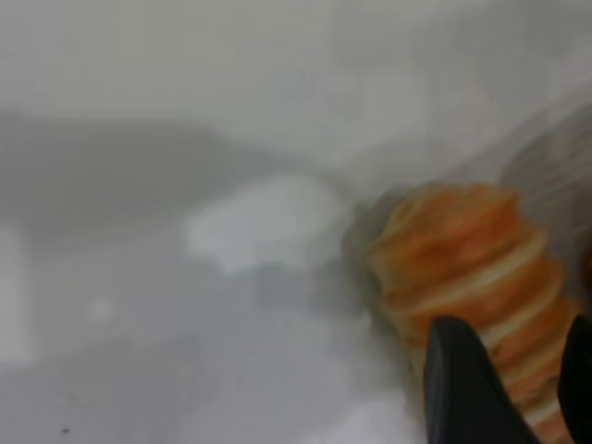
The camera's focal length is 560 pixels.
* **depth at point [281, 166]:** 20 cm
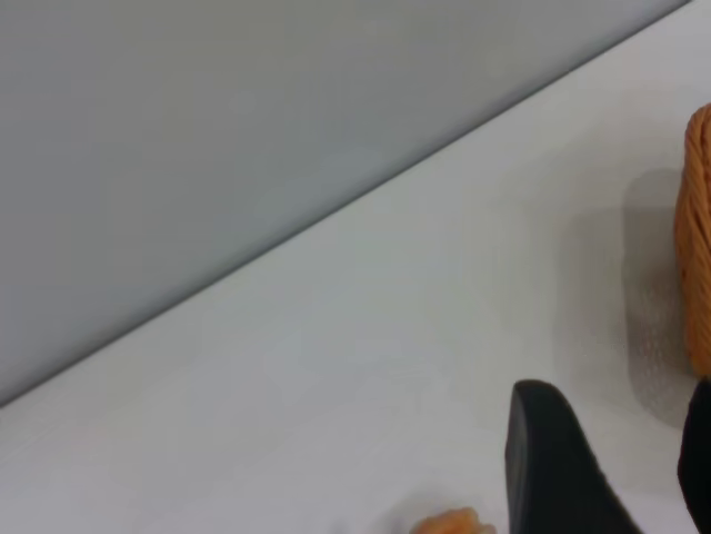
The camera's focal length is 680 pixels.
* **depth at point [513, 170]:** 56 cm
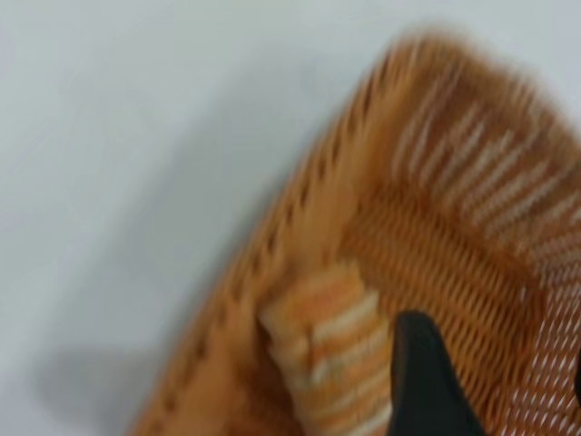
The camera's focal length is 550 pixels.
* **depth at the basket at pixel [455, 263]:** 35 cm
